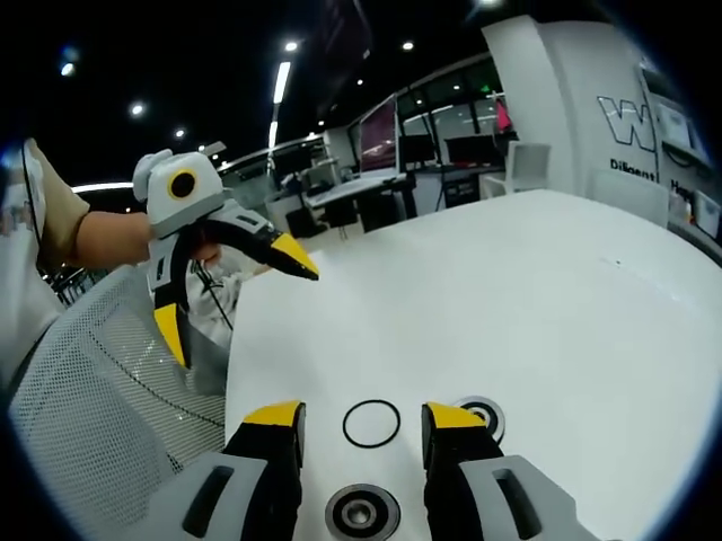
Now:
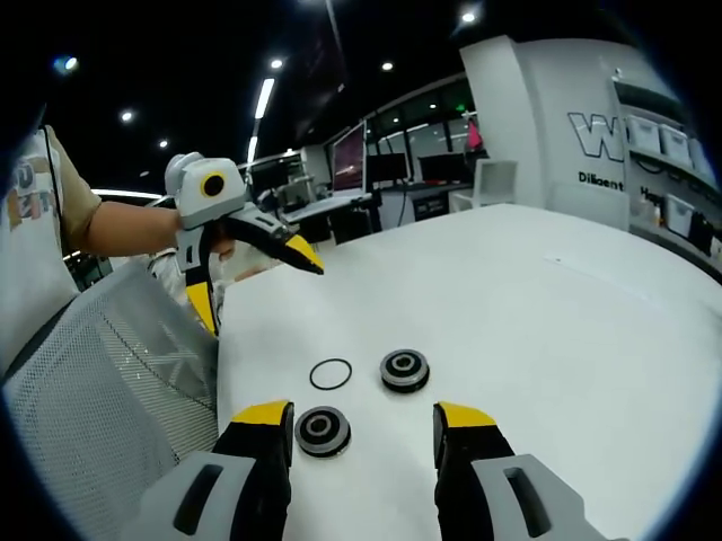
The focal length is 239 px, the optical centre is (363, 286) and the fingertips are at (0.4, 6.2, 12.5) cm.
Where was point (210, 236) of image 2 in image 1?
[188, 242]
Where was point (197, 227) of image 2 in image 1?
[172, 234]
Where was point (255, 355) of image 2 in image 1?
[265, 363]
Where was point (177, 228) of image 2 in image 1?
[151, 237]
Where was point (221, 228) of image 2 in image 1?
[202, 231]
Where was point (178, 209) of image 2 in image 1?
[148, 215]
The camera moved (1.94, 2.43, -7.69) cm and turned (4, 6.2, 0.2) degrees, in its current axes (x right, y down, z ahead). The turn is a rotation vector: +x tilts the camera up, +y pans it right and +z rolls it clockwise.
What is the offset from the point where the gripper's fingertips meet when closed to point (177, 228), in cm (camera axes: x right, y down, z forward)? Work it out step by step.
Match in image 1: (151, 237)
Lens distortion: too large to triangulate
Estimated depth ≈ 20.8 cm
Right of the camera ≈ -21.5 cm
Down from the camera ≈ -6.8 cm
Offset = (right, down, depth) - fingertips = (-21.5, -6.8, 20.8) - (0.4, 6.2, 12.5) = (-21.9, -13.0, 8.3) cm
Between the fingers? no
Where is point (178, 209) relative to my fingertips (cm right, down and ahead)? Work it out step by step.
Match in image 1: (148, 215)
Lens distortion: too large to triangulate
Estimated depth ≈ 17.9 cm
Right of the camera ≈ -18.7 cm
Down from the camera ≈ -7.9 cm
Offset = (right, down, depth) - fingertips = (-18.7, -7.9, 17.9) - (0.4, 6.2, 12.5) = (-19.1, -14.1, 5.4) cm
Between the fingers? no
